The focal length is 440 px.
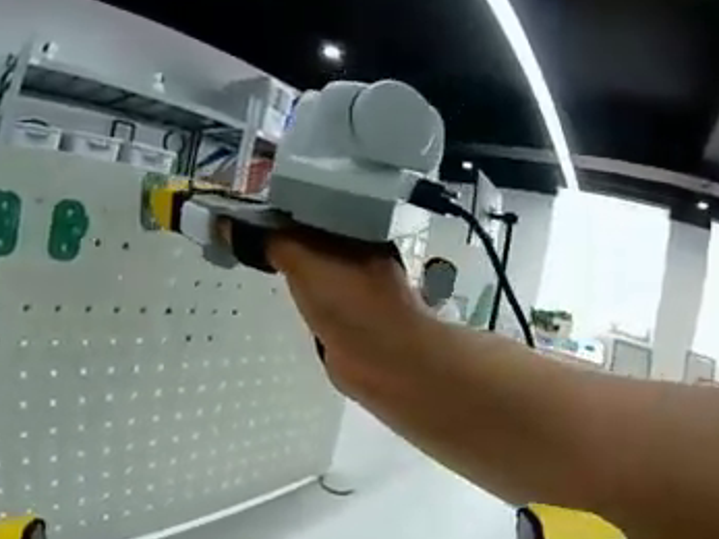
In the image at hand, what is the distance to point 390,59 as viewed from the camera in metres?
3.557

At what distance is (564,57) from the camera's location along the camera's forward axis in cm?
287.0

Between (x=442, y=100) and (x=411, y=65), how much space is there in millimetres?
743

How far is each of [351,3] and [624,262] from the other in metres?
4.476

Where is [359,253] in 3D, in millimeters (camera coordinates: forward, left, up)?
(213, 0, 8)

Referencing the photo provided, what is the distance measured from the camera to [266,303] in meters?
0.448

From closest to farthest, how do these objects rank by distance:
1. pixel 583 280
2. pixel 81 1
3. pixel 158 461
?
pixel 158 461, pixel 81 1, pixel 583 280

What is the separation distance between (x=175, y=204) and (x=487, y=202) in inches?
85.15

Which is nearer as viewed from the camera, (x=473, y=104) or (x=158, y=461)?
(x=158, y=461)

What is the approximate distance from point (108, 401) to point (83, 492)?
3.67 inches

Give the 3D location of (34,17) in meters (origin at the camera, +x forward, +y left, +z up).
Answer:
(1.783, 1.832, 1.629)

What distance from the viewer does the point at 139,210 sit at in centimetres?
31.1

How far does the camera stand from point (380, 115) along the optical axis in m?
0.180

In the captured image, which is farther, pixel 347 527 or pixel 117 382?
pixel 347 527

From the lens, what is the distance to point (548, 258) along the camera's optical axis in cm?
556.6

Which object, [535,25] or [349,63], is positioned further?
[349,63]

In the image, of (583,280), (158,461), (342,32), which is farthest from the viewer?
(583,280)

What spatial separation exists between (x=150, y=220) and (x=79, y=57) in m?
2.713

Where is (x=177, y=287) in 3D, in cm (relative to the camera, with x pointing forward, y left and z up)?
(35.3, 15.6, -1.4)

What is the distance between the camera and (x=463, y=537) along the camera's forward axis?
0.510m

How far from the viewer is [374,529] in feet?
1.631

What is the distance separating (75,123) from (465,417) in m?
2.853

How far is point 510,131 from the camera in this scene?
4765 millimetres
